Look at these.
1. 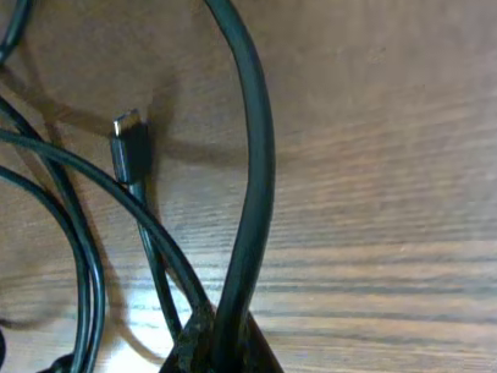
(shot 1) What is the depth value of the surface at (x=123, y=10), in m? approx. 0.15 m
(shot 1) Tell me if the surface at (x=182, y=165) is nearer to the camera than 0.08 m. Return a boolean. false
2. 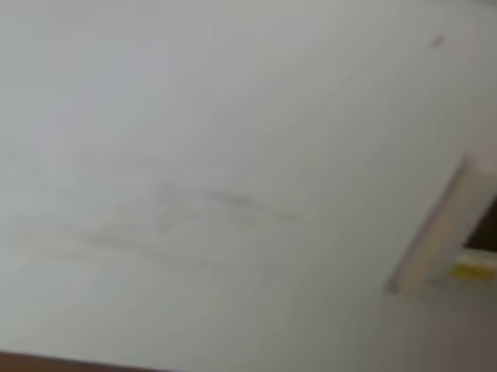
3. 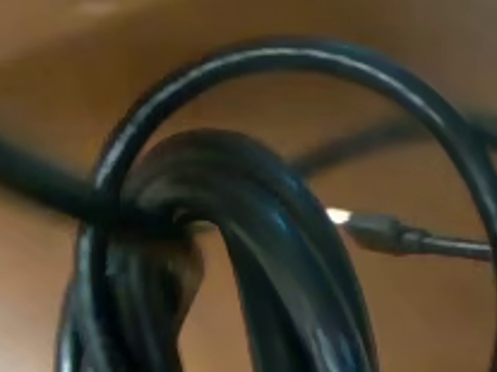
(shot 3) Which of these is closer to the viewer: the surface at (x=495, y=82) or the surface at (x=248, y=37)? the surface at (x=495, y=82)
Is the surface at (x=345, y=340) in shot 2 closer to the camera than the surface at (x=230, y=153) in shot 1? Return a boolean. false
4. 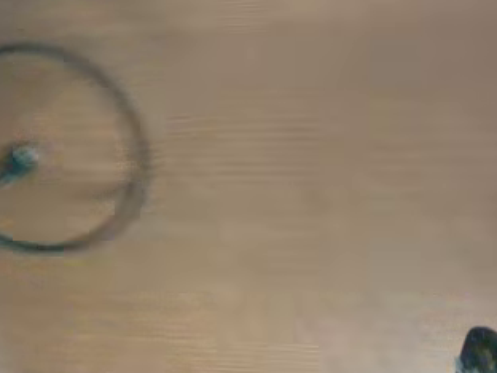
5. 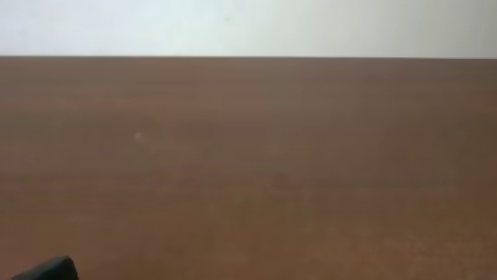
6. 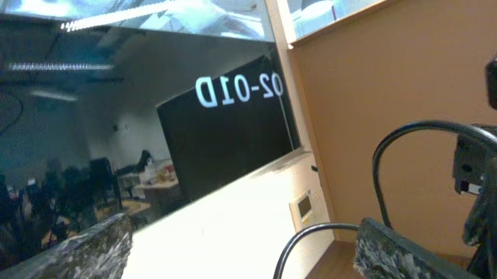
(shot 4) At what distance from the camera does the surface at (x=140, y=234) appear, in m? approx. 0.33 m
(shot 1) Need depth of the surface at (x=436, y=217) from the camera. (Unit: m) approx. 0.12 m
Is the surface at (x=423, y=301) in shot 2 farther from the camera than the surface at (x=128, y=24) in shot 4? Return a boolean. true
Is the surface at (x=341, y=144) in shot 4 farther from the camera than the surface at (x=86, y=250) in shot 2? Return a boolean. false
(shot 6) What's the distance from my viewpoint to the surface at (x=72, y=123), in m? approx. 0.46 m
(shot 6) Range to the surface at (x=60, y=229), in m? approx. 0.43 m
